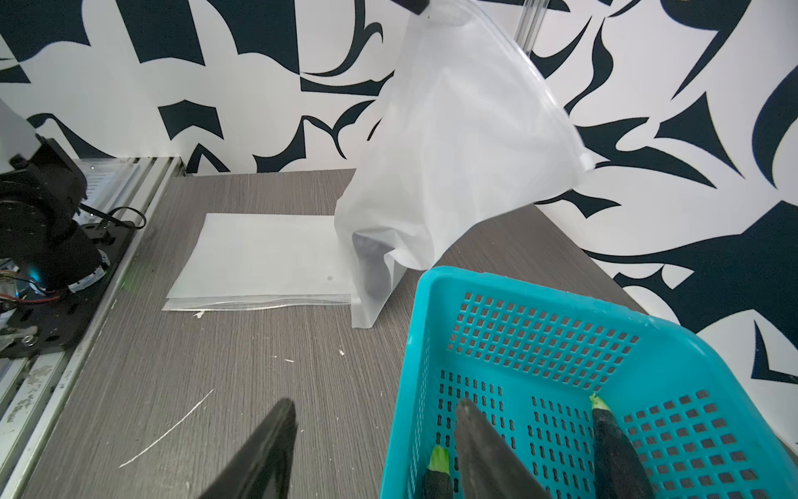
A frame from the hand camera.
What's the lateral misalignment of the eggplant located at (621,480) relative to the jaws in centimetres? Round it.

19 to the right

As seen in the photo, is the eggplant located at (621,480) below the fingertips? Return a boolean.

true

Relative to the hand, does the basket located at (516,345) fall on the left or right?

right

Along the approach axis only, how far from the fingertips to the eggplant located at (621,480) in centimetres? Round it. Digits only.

7

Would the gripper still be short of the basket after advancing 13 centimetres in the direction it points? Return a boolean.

true

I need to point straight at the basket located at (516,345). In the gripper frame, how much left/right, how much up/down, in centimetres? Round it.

14 to the right, then 13 down

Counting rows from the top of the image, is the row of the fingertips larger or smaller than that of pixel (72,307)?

larger

